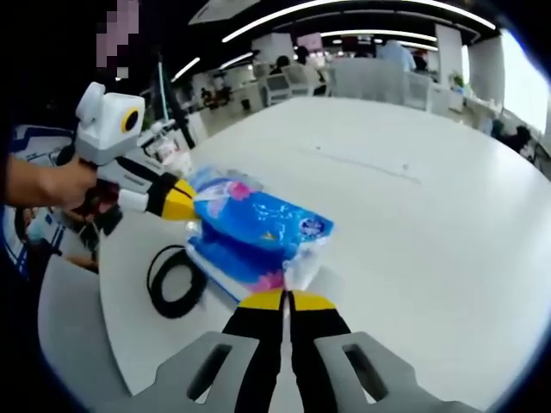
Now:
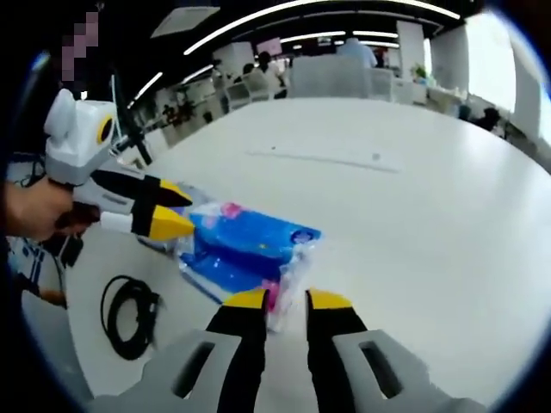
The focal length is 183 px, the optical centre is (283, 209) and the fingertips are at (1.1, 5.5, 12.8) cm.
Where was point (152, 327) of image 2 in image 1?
[202, 288]
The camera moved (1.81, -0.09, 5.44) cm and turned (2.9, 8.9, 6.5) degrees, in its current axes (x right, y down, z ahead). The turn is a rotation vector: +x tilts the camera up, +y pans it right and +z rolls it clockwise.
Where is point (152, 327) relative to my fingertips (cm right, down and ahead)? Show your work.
In image 1: (202, 288)
Lens distortion: too large to triangulate
Estimated depth ≈ 12.5 cm
Right of the camera ≈ -14.1 cm
Down from the camera ≈ 12.6 cm
From the fingertips = (right, down, depth) − fingertips = (-14.1, 12.6, 12.5) − (1.1, 5.5, 12.8) = (-15.2, 7.1, -0.3) cm
Would the fingertips close on that exact spot? no
